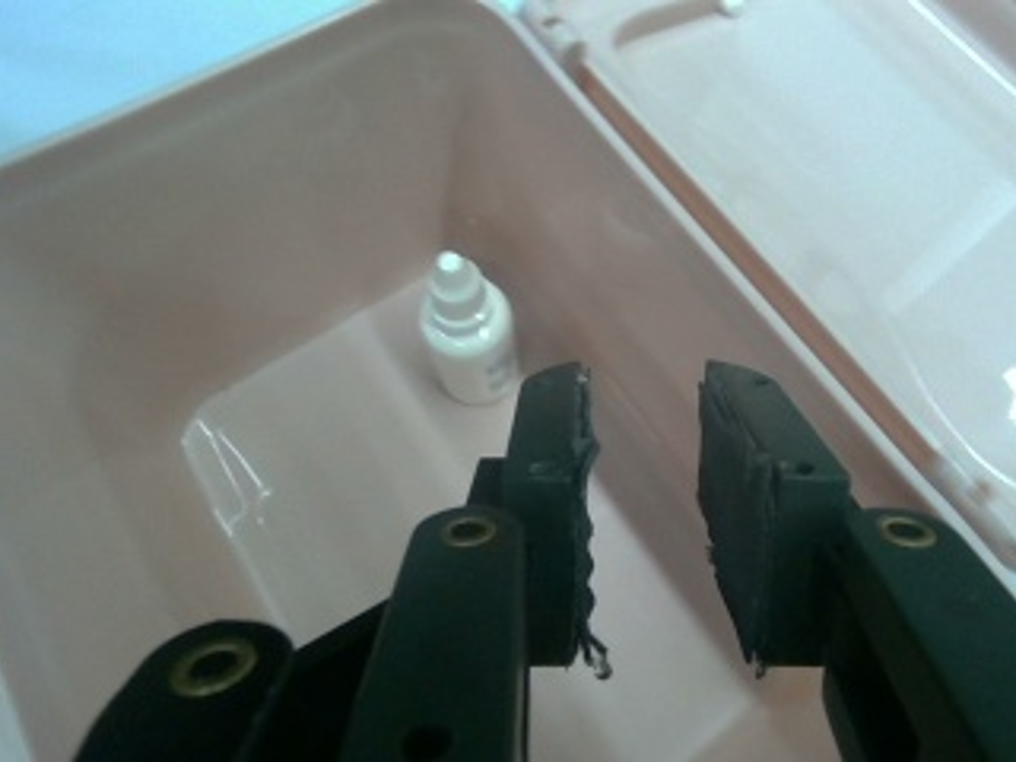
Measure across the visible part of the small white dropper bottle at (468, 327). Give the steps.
Physical size ~ 2.9 cm
Endpoints: (423, 332), (512, 324)
Apparent size = sqrt((512 - 423)**2 + (332 - 324)**2) = 89 px
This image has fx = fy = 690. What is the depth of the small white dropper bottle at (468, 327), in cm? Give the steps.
Depth = focal length * physical size / apparent size = 690 * 2.9 / 89 = 22.5 cm
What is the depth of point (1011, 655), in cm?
5.3
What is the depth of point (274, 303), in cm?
24.6
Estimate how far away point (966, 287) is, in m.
0.20
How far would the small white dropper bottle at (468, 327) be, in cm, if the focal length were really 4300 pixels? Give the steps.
Depth = focal length * physical size / apparent size = 4300 * 2.9 / 89 = 140.1 cm
